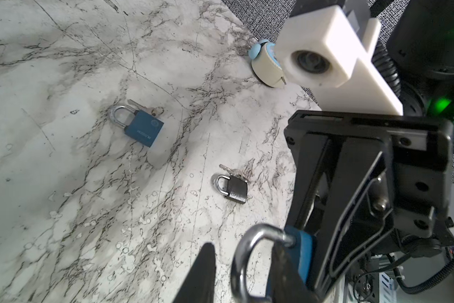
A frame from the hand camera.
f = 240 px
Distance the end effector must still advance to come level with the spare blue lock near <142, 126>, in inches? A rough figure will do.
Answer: roughly 8 inches
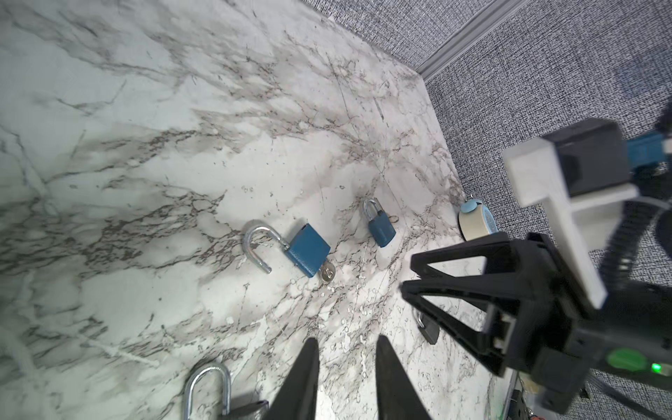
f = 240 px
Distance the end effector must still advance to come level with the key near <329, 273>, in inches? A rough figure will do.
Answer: roughly 5 inches
